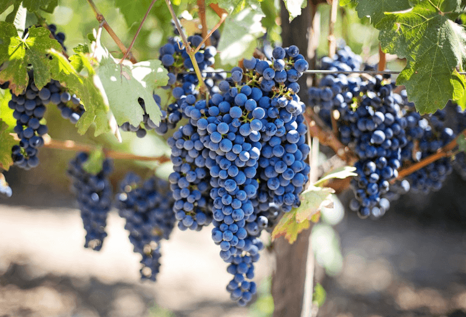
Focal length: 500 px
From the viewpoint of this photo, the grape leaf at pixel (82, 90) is 48.9 cm away.
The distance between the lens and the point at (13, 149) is 57.9 cm.
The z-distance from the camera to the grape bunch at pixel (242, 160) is 48.3 cm.
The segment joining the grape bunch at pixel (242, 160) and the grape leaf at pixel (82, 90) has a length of 17.0 cm.
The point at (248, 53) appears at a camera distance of 52.1 cm.
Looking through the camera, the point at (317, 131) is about 62.8 cm away.
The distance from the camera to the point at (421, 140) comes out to 66.3 cm.
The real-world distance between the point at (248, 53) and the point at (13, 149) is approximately 29.3 cm.
